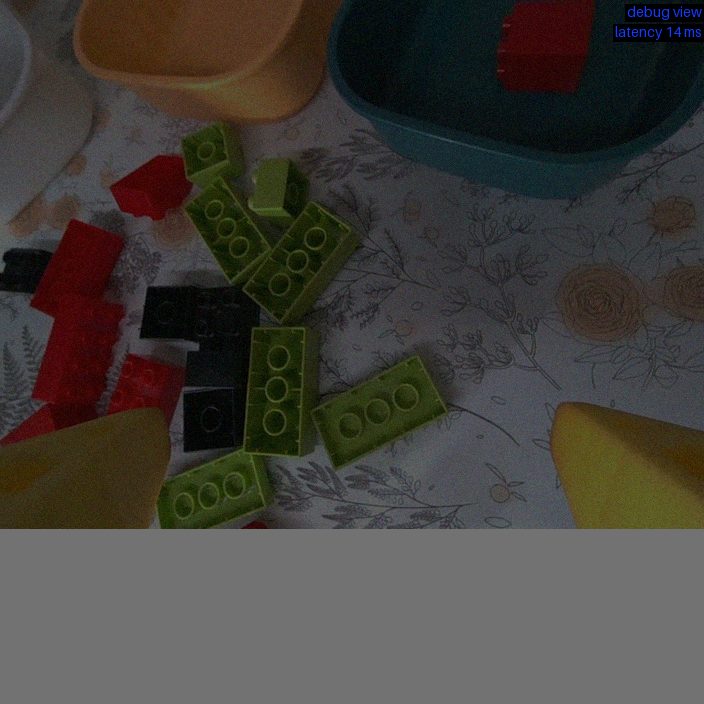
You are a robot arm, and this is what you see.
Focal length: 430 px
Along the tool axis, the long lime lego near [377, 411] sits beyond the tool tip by 9.4 centimetres.
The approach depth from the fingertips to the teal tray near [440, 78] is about 21.4 centimetres.
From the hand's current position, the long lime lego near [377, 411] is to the right.
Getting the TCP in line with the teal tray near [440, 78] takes 5.2 centimetres to the right and 6.4 centimetres up.
